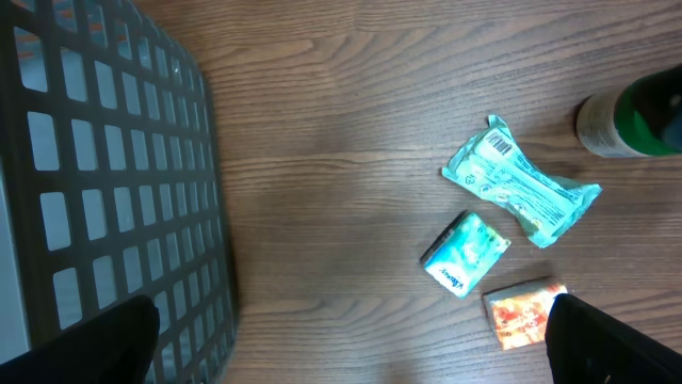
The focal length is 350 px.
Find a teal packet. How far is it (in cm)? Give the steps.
Position in the image: (548, 201)
Opposite edges: (468, 141), (576, 221)
Apparent span = √((576 - 468)² + (221 - 141)²) = 134 px
True span ≈ 12.4 cm
Depth = focal length × true span / apparent span = 350 × 12.4 / 134 = 32.4 cm
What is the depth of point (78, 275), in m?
0.158
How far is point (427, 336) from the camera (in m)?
0.379
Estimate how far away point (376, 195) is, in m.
0.374
